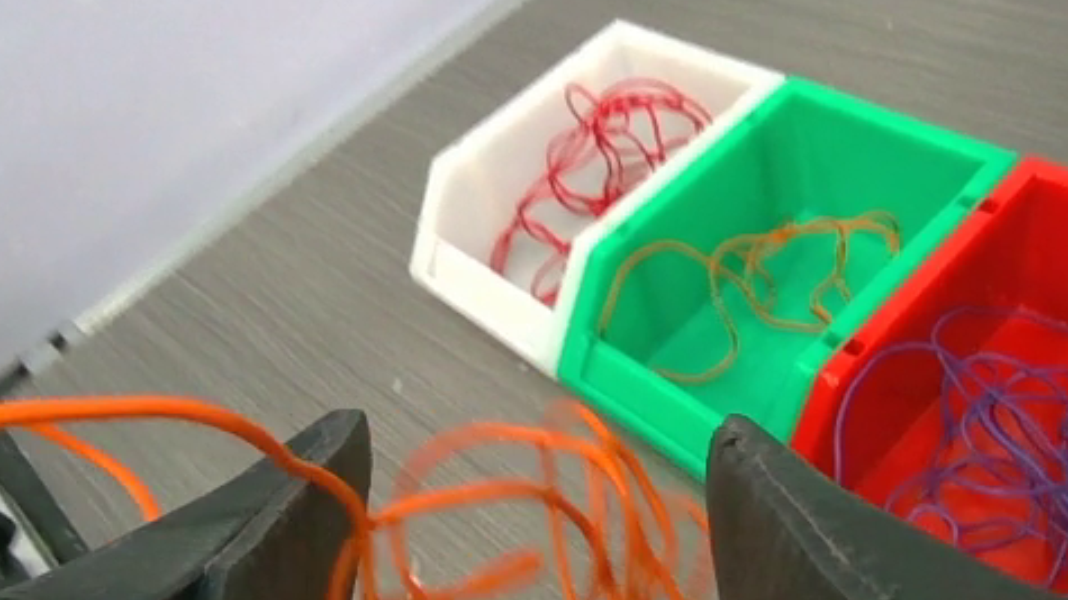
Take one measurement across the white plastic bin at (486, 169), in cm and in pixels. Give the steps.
True span ~ 18.6 cm
Edge pixels: (459, 312), (671, 38)
Span in the image = sqrt((671 - 459)**2 + (312 - 38)**2) = 346 px
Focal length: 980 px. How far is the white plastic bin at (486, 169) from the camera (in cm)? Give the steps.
Depth = focal length * true span / span in the image = 980 * 18.6 / 346 = 52.7 cm
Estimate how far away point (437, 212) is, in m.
0.511
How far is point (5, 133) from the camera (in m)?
0.625
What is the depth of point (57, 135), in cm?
64.8
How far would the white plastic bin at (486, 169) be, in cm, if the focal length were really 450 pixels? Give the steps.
Depth = focal length * true span / span in the image = 450 * 18.6 / 346 = 24.2 cm
